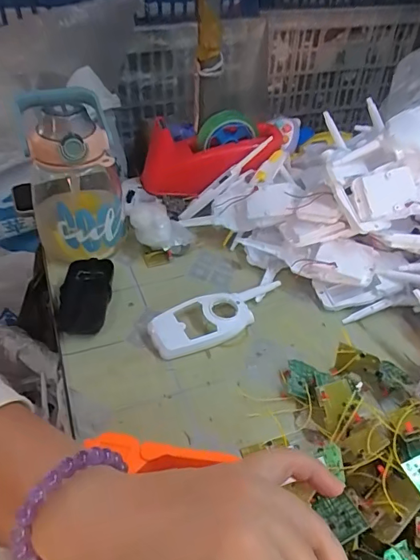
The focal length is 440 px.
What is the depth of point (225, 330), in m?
0.467
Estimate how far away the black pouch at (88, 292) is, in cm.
50.0
